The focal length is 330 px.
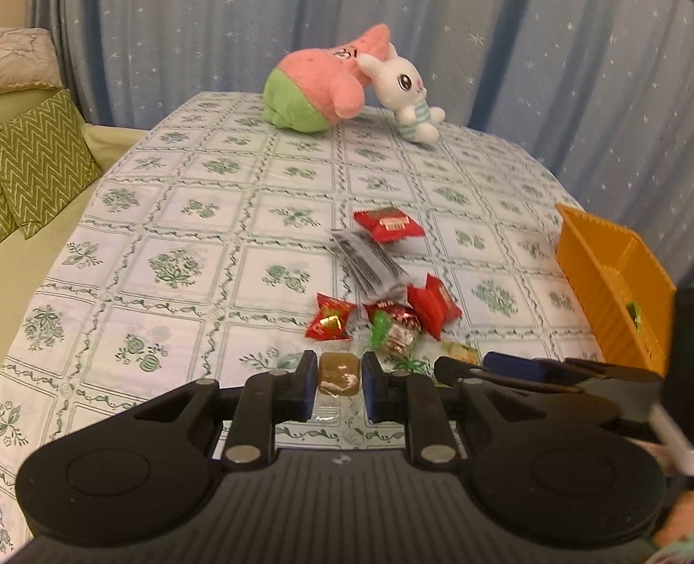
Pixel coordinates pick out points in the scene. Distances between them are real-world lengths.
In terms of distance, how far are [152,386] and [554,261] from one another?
0.461 meters

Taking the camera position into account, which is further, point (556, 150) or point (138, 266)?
point (556, 150)

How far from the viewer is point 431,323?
0.809 ft

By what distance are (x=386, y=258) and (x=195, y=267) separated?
16.7 centimetres

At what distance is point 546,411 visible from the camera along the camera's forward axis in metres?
0.071

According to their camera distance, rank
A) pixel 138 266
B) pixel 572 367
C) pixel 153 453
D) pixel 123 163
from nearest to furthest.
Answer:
pixel 153 453 → pixel 572 367 → pixel 138 266 → pixel 123 163

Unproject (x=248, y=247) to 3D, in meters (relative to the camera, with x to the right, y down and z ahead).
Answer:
(-0.091, -0.032, 0.297)

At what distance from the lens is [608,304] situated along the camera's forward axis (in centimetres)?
26.8

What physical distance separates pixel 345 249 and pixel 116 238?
227mm

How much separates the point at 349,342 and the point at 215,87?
35.39 inches

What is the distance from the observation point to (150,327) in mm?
219

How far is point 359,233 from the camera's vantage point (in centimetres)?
30.9

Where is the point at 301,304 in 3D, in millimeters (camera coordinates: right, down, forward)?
(-37, 18, 265)

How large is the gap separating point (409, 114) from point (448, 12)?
1.179ft

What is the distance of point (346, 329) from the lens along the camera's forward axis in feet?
0.836

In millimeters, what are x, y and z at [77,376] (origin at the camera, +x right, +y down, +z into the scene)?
(-194, 69, 175)

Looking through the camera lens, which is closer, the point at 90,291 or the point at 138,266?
the point at 90,291

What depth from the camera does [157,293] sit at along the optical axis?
0.793ft

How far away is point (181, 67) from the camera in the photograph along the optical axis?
763 mm

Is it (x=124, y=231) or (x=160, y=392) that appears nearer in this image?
(x=160, y=392)

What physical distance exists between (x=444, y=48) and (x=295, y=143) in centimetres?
47.3

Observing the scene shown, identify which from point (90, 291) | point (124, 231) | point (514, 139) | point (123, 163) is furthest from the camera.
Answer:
point (514, 139)

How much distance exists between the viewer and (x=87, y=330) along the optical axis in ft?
0.660
